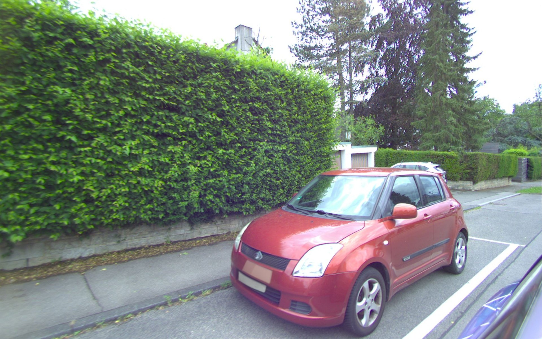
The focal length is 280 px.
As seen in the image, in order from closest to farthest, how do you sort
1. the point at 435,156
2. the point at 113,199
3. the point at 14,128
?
the point at 14,128 < the point at 113,199 < the point at 435,156

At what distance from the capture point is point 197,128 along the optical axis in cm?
476

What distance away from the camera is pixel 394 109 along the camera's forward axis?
27374mm

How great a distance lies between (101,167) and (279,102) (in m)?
3.59

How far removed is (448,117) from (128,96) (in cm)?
1971

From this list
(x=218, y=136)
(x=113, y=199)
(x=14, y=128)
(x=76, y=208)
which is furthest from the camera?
(x=218, y=136)

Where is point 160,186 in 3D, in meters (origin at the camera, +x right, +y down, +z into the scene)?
(-1.70, 0.30, 4.44)

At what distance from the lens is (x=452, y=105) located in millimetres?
18873

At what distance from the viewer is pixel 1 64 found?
125 inches

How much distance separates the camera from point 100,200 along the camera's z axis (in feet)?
13.0

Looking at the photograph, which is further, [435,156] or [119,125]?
[435,156]

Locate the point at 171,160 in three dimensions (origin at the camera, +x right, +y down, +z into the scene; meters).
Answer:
(-1.54, -0.10, 4.52)

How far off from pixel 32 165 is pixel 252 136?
134 inches

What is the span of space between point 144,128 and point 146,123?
3.1 inches

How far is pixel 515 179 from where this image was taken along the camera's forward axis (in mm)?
24195

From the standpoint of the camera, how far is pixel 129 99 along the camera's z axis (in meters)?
4.02

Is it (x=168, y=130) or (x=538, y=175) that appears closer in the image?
(x=168, y=130)

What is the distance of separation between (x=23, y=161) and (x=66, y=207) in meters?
0.73

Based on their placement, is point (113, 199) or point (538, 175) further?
point (538, 175)

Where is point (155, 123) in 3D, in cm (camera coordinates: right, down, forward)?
(-175, -64, 440)

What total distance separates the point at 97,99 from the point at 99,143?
0.58 metres

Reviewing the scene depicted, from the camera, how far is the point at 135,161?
4177mm

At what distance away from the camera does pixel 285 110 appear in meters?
6.02
